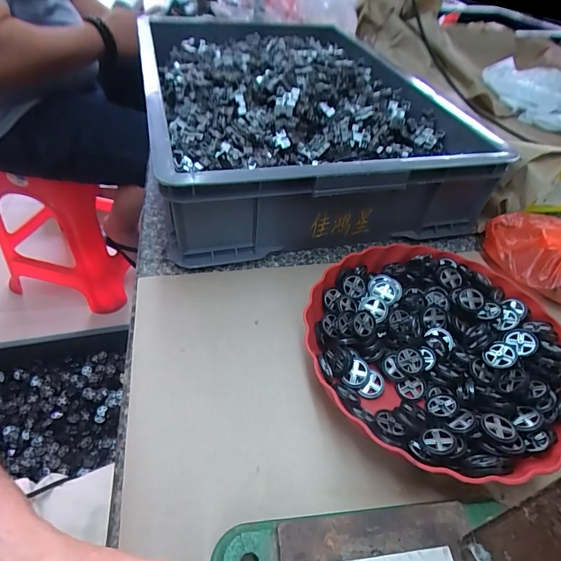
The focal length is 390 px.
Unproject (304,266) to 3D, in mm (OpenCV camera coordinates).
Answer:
(30, -18, 481)

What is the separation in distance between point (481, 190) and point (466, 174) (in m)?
0.050

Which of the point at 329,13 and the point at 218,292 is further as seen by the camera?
the point at 329,13

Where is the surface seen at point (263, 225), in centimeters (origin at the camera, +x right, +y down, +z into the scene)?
(-1.9, -6.2, 44.6)

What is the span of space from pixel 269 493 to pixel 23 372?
1012 mm

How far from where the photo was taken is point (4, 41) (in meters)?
0.732

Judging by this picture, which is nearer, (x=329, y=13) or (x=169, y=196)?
(x=169, y=196)

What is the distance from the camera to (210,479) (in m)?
0.302

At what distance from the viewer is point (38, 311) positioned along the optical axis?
1258 millimetres

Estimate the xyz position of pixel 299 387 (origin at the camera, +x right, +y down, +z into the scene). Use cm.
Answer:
(1.8, 10.0, 36.6)

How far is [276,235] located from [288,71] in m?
0.321

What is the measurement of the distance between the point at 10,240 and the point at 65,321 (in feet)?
0.965

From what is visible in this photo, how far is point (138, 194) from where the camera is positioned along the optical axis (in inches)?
39.52

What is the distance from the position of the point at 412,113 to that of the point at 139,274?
0.463 meters

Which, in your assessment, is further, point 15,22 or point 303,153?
point 15,22

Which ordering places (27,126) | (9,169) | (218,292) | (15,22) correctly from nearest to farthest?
(218,292) → (15,22) → (27,126) → (9,169)

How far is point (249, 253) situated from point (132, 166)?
2.101 feet

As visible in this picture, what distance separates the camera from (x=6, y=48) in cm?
74.0

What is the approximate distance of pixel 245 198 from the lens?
399mm

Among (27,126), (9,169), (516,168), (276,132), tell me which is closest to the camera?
(516,168)

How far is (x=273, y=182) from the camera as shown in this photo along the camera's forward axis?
15.14 inches

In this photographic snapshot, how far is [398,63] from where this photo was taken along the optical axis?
32.41 inches

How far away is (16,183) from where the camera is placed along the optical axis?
101.0 centimetres
